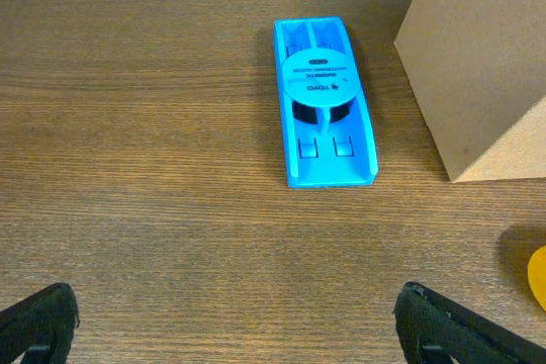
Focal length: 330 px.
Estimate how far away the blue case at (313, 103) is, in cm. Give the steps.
True size: about 5.4 cm
Opposite edges: (281, 107), (364, 98)
Apparent size = sqrt((364 - 281)^2 + (107 - 98)^2) = 83 px
Depth = focal length * true size / apparent size = 330 * 5.4 / 83 = 21.5 cm
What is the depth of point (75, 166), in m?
0.221
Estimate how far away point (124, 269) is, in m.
0.186
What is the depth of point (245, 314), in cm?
17.2
